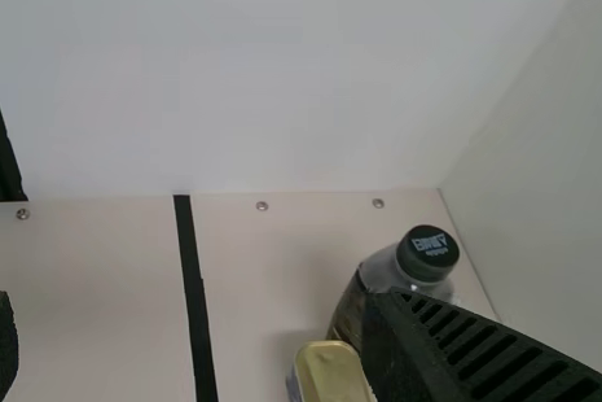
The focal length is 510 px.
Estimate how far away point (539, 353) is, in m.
0.084
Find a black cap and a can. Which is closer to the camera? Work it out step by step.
Black cap: at (427, 252), depth ≈ 35.0 cm
Can: at (330, 396), depth ≈ 40.9 cm
Comparison: 35.0 < 40.9
Closer: black cap
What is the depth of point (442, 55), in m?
0.461
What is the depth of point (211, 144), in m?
0.514
